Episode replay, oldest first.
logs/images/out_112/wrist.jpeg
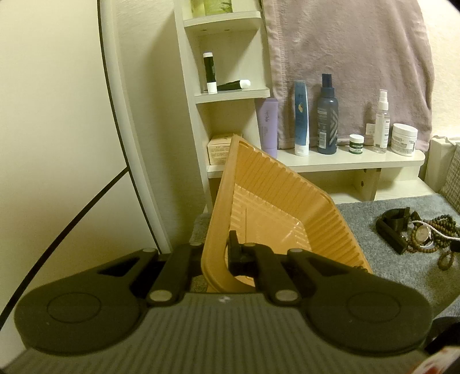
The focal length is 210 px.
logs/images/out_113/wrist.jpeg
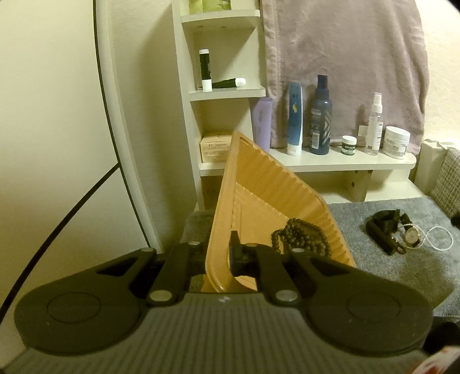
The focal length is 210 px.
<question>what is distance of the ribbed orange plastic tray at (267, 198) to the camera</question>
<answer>35.2 centimetres</answer>
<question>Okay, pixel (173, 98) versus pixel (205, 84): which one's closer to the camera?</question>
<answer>Pixel (205, 84)</answer>
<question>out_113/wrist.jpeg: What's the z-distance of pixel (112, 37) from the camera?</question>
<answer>29.9 centimetres</answer>
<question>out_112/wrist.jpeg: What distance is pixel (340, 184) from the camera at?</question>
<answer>45.3 centimetres</answer>
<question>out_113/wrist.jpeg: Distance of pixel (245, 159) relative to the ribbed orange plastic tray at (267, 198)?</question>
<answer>8.0 centimetres</answer>
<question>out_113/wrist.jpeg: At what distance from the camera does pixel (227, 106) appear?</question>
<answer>40.2 centimetres</answer>
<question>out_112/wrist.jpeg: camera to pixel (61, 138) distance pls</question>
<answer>23.6 centimetres</answer>
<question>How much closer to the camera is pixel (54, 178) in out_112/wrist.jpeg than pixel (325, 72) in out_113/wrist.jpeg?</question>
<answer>11.7 centimetres</answer>
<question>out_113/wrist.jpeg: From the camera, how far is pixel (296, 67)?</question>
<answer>34.2 centimetres</answer>
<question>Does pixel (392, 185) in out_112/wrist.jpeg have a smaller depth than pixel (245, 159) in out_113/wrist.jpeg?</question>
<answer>No</answer>
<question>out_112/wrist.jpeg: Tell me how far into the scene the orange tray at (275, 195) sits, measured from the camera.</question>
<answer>36.0 centimetres</answer>
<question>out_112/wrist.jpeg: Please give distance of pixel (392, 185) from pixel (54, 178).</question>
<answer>69.2 centimetres</answer>
